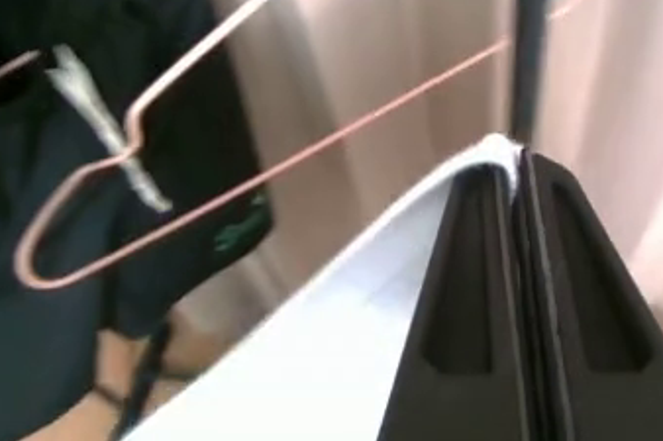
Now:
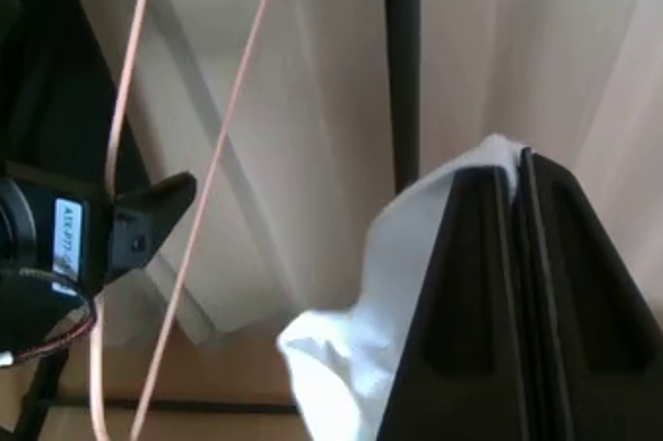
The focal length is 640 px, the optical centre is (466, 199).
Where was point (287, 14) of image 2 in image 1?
[399, 20]
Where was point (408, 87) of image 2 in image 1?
[529, 94]
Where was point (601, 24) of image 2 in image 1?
out of view
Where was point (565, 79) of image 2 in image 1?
out of view
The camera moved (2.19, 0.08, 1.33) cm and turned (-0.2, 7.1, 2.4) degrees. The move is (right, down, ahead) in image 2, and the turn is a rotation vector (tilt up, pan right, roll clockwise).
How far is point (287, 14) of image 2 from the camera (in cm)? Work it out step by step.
In image 1: (399, 20)
Lens distortion: small
Corrected for the turn = (399, 20) rotated by (0.2, -7.1, -2.4) degrees = (310, 18)
Disparity in x = 310 − 287 = 23 px
Pixels from centre = 310 − 466 = -156 px
Depth = (focal length × move right − pixels from centre × move ahead) / disparity = (640 × 2.19 − (-156) × 1.33) / 23 = (1401.6 − (-207.48)) / 23 = 1609.08 / 23 = 70.0 cm
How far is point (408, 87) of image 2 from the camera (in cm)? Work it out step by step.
In image 1: (529, 94)
Lens distortion: small
Corrected for the turn = (529, 94) rotated by (0.2, -7.1, -2.4) degrees = (445, 91)
Disparity in x = 445 − 408 = 37 px
Pixels from centre = 445 − 466 = -21 px
Depth = (focal length × move right − pixels from centre × move ahead) / disparity = (640 × 2.19 − (-21) × 1.33) / 37 = (1401.6 − (-27.93)) / 37 = 1429.53 / 37 = 38.6 cm
